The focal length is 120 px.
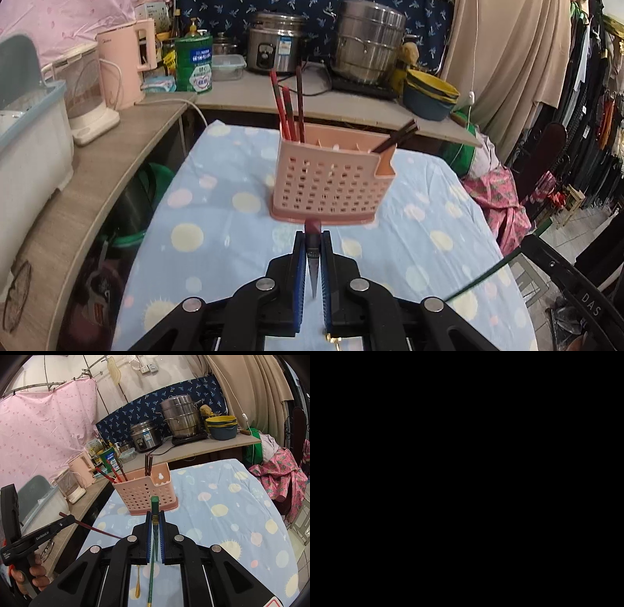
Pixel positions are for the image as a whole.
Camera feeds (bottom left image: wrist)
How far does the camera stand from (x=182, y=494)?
1.453ft

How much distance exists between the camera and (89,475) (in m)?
0.799

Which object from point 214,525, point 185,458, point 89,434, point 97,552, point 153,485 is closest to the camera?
point 97,552

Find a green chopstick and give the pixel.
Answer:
(153, 529)

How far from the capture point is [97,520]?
1.596ft

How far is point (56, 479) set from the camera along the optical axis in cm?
59.7

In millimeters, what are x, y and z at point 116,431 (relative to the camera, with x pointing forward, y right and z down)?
(1249, -455, -619)

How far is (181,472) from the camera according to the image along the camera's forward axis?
0.570 m

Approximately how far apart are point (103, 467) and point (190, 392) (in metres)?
1.108

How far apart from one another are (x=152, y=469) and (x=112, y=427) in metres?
1.138

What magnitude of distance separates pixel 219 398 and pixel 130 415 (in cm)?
91.8

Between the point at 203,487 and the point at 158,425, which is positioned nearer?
the point at 203,487

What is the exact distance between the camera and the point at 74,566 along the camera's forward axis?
0.151 ft

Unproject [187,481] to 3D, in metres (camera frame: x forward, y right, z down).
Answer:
(0.501, 0.136, -0.017)

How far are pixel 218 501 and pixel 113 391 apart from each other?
4.947 ft

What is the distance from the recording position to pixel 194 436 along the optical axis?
2.616ft

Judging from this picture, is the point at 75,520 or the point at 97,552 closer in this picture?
the point at 97,552

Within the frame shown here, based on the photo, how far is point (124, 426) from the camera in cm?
119.3
